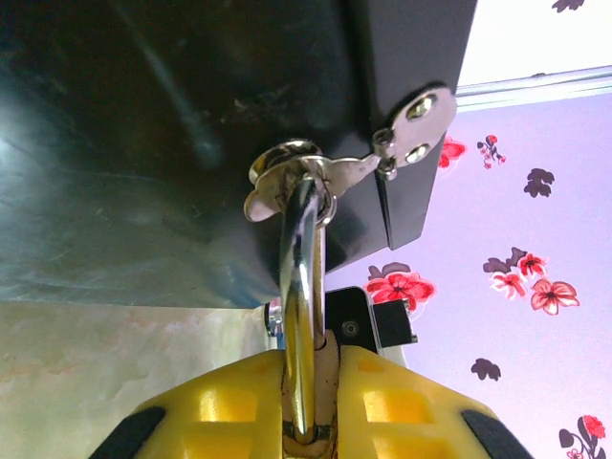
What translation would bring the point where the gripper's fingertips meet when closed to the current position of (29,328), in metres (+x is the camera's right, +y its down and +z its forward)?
(-0.104, 0.007, 0.043)

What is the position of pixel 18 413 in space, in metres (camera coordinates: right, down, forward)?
(-0.102, 0.065, 0.132)

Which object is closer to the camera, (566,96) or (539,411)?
(539,411)

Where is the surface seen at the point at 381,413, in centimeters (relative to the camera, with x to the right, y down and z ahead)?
(1.4, 3.5, 7.1)

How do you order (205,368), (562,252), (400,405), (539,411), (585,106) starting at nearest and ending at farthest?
(400,405)
(205,368)
(539,411)
(562,252)
(585,106)

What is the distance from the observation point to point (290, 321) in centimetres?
6.7

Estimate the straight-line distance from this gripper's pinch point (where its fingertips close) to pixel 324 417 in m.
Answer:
0.019

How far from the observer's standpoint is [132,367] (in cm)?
19.0

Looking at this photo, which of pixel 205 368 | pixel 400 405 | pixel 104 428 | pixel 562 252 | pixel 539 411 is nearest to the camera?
pixel 400 405

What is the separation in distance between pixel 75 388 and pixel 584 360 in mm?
671

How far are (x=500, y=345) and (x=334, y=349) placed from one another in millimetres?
610

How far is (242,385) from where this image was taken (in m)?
0.072

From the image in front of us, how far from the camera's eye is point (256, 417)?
6.3 centimetres

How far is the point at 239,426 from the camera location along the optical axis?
6.0 cm

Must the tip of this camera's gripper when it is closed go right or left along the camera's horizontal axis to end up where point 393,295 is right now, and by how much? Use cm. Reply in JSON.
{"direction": "right", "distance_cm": 15.1}

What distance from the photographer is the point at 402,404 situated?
7.1 cm

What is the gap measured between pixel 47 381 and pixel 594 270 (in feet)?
2.367

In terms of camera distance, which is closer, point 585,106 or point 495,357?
point 495,357

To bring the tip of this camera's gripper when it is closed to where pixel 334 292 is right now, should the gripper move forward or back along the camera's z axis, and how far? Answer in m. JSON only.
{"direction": "forward", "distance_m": 0.102}

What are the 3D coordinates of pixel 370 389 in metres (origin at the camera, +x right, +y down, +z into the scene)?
(0.012, 0.030, 0.070)

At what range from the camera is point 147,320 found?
0.203 meters

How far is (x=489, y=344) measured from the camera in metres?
0.597

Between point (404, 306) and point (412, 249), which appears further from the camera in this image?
point (412, 249)

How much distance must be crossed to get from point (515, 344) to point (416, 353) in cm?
15.4

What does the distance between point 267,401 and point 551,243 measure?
695 millimetres

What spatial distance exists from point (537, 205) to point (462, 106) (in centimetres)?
23.4

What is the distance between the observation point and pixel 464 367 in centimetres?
59.4
